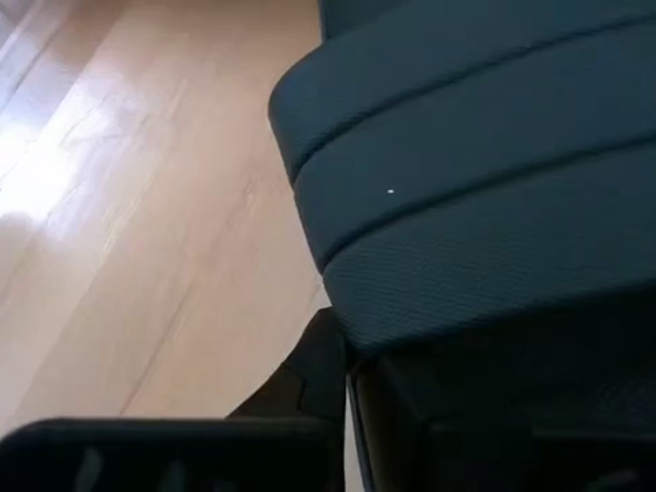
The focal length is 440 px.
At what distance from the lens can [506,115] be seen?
0.092 m

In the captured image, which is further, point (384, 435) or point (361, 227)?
point (361, 227)

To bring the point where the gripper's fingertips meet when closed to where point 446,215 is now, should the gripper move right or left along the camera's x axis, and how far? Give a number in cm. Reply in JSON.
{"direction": "right", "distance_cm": 2.1}

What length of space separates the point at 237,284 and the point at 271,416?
10.9 cm

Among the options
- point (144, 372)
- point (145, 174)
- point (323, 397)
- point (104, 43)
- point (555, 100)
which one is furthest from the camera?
point (104, 43)

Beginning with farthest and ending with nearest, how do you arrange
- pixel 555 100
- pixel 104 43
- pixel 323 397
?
pixel 104 43 → pixel 555 100 → pixel 323 397

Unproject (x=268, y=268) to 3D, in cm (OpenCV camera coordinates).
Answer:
(-2.2, 0.8, 16.2)

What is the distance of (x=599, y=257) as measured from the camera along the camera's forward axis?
0.079 meters

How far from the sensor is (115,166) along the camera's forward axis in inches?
7.89

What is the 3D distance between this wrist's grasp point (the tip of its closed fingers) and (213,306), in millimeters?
68

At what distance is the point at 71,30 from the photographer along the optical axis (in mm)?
254

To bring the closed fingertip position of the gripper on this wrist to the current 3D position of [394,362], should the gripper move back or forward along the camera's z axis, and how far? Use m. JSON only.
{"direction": "back", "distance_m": 0.034}

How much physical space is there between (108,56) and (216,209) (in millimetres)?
129

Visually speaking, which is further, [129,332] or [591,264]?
[129,332]

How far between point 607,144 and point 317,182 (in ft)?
0.186

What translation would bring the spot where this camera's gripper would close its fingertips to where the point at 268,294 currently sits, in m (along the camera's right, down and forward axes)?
(-0.023, -0.003, 0.048)

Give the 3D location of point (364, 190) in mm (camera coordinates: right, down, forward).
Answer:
(8, -12, 96)

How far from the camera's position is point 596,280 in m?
0.078

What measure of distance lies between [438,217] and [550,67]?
39 millimetres

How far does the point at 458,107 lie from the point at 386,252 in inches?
1.36

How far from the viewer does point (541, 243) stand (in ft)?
0.269

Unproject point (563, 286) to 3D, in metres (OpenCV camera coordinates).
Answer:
(0.040, 0.007, 0.079)

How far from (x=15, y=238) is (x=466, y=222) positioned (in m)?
0.208

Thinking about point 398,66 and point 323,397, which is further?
point 398,66

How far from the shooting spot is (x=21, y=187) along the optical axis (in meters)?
0.212

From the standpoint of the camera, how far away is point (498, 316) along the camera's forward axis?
80 millimetres

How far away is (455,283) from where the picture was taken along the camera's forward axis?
8.3 centimetres
